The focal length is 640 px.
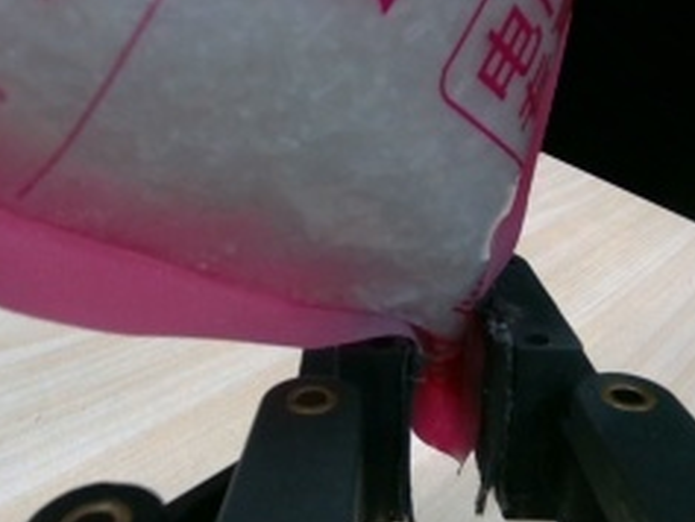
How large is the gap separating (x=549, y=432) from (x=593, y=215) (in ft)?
0.894

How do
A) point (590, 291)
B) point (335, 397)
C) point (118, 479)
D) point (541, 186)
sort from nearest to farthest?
1. point (335, 397)
2. point (118, 479)
3. point (590, 291)
4. point (541, 186)

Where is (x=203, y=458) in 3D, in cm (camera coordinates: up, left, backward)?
(-5.2, 3.8, -17.0)

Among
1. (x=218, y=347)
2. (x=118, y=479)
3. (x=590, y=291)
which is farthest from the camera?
(x=590, y=291)

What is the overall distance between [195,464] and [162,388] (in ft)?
0.095

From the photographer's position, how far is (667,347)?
24.0 centimetres

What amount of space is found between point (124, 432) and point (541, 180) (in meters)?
0.262

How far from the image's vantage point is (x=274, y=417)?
2.76 inches

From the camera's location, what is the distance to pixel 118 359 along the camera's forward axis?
0.196m

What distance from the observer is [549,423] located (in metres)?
0.078

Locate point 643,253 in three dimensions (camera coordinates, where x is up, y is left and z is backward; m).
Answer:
(0.004, -0.143, -0.300)

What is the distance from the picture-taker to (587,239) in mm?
304

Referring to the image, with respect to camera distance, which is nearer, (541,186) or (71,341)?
(71,341)

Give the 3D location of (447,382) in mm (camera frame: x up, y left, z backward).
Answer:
(-17, -14, -90)

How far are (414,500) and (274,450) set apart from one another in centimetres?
11.4

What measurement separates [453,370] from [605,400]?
24mm

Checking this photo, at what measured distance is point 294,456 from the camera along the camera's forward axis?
0.064 metres

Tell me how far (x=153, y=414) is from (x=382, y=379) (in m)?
0.119

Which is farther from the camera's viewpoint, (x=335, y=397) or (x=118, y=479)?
(x=118, y=479)

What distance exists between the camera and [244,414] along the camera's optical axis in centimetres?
18.4

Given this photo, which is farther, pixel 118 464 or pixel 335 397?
pixel 118 464

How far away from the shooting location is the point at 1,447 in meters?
0.165

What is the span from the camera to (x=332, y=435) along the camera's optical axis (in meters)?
0.067
